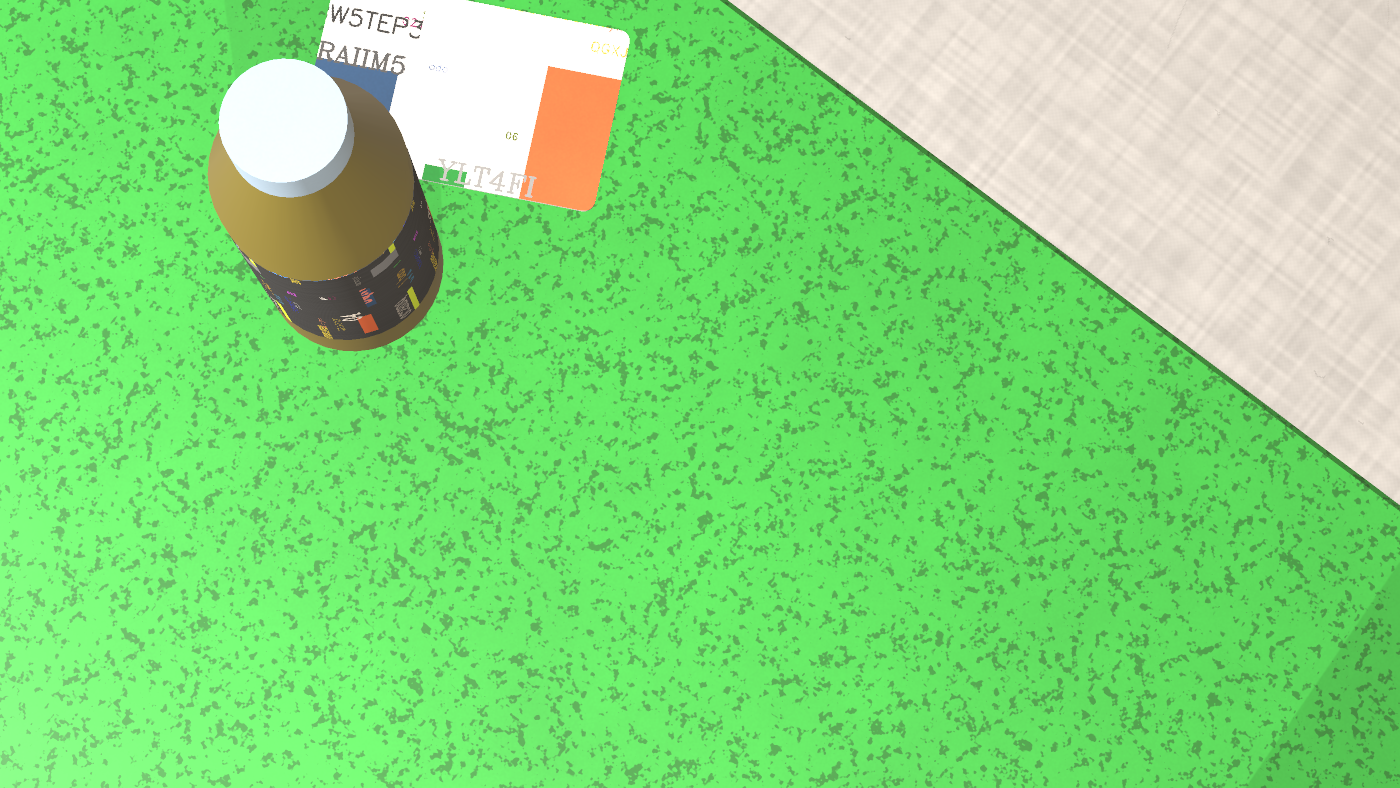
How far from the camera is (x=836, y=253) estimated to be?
808 mm

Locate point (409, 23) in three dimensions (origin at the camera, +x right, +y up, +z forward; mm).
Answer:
(-83, 105, 821)

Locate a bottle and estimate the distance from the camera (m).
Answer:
(325,205), 0.691 m

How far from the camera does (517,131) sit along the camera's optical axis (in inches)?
32.07

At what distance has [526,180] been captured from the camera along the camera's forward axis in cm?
81.2

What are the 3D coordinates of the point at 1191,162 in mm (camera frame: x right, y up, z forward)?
(255, 120, 1501)

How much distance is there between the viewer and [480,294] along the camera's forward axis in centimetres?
80.6

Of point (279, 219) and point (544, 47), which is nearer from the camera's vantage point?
point (279, 219)

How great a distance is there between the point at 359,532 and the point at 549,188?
11.0cm

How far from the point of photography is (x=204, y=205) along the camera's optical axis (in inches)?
31.94

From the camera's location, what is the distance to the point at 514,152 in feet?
2.67

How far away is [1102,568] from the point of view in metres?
0.79

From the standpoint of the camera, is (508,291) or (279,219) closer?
(279,219)

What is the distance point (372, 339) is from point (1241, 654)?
252 mm

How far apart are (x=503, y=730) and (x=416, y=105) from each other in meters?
0.18

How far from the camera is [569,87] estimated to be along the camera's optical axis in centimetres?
81.7

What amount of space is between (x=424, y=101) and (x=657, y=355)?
9.9 centimetres
